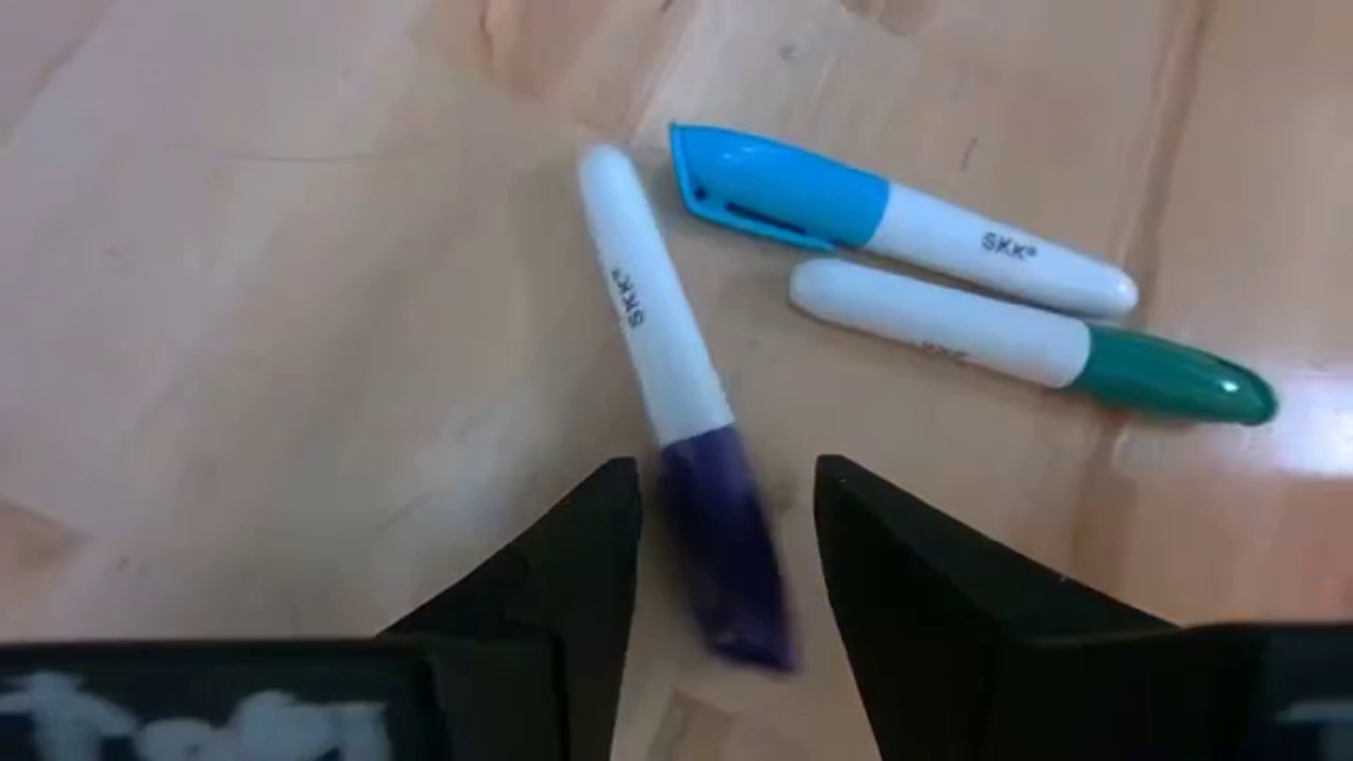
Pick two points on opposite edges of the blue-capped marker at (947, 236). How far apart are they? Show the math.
Physical size ≈ 8.6 cm
Edge pixels: (672, 162), (1135, 288)
Size in pixels = √((1135 - 672)² + (288 - 162)²) = 480 px
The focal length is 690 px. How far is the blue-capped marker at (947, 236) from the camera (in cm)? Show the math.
Depth = focal length × physical size / size in pixels = 690 × 8.6 / 480 = 12.4 cm
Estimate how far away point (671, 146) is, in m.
0.114
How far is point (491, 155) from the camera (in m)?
0.118
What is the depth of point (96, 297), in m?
0.104
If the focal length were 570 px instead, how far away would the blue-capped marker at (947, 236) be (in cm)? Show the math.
Depth = focal length × physical size / size in pixels = 570 × 8.6 / 480 = 10.2 cm
